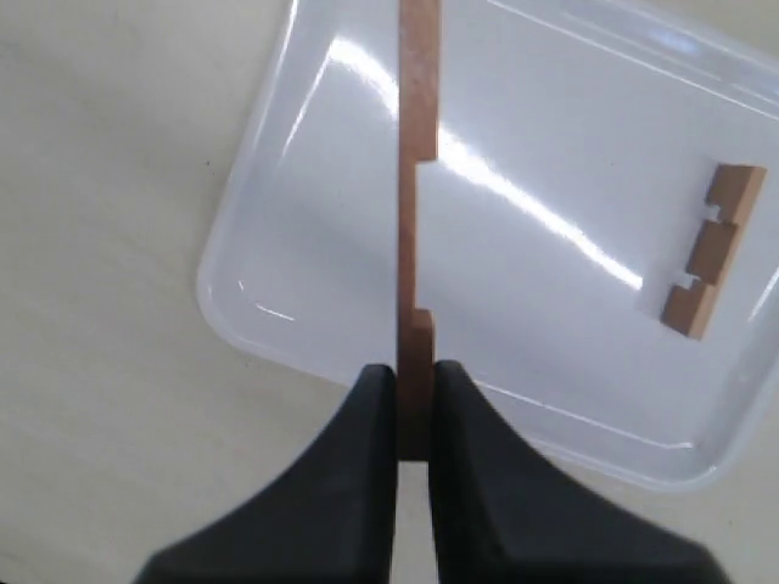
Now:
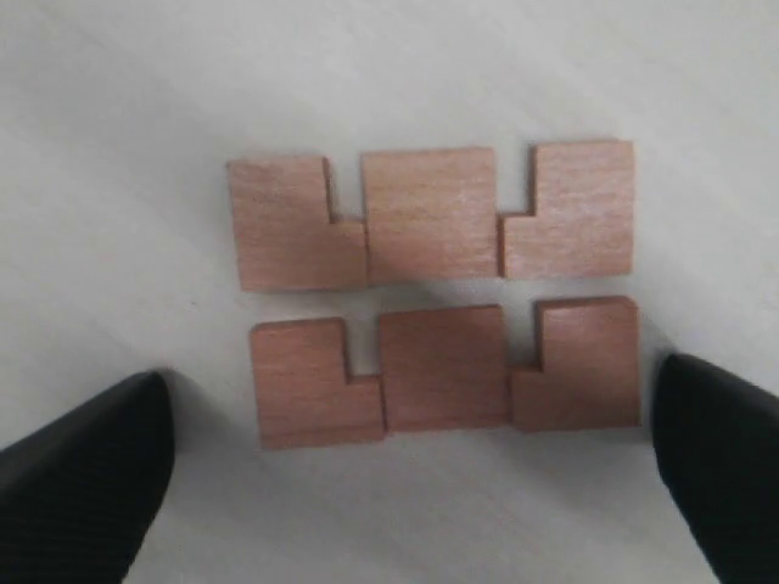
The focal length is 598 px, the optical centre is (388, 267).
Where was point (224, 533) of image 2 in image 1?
out of view
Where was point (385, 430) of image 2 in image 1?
out of view
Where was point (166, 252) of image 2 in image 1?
out of view
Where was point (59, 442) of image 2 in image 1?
on the gripper
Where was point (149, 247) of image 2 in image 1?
out of view
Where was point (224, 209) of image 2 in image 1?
out of view
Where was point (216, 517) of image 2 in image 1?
out of view
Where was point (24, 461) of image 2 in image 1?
on the gripper
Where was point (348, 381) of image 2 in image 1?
out of view
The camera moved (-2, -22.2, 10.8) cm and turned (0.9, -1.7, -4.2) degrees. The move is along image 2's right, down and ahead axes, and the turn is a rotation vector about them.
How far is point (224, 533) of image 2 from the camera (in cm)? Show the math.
In image 1: out of view, so can't triangulate
Depth by eye ~ 13.1 cm
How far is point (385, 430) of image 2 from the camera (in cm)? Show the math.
In image 1: out of view, so can't triangulate
Depth by eye ~ 12.1 cm
